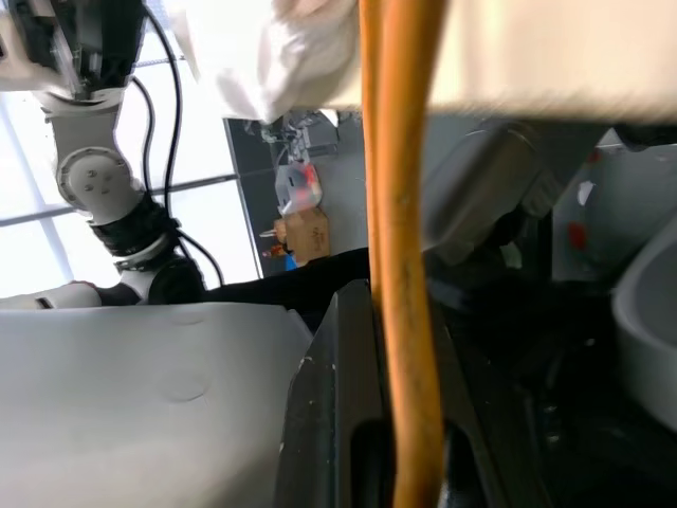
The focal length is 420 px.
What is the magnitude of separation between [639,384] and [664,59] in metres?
0.120

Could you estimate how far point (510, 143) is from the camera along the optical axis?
0.356 m

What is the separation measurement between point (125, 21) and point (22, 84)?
8.9 cm

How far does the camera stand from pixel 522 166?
0.353 metres

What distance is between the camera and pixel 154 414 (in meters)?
0.163

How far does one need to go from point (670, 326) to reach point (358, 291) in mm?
138

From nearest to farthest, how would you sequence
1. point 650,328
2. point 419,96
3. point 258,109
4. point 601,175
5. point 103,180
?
point 419,96 < point 650,328 < point 258,109 < point 103,180 < point 601,175

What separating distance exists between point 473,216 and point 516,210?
0.039m

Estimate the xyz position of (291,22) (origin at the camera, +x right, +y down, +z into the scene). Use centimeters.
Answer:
(-1.8, -9.8, 17.6)

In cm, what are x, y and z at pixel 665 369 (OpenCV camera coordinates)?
(11.9, 4.2, 14.7)

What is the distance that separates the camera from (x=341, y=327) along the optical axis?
2.79 inches

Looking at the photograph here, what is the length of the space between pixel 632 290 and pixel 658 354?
27 millimetres

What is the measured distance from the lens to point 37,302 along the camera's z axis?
336 millimetres

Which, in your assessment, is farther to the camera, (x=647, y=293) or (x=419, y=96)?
(x=647, y=293)

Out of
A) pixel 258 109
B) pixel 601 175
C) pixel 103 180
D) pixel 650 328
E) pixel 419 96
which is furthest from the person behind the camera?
pixel 601 175

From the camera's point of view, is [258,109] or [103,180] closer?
[258,109]

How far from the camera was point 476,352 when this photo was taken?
0.226 ft

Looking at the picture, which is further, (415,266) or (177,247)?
(177,247)

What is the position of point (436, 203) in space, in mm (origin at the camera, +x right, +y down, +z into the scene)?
(90, -43, 363)

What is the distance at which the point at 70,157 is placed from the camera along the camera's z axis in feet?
1.019

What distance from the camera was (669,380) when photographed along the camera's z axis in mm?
148

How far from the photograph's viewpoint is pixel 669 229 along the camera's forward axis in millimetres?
174

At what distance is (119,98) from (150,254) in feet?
0.477
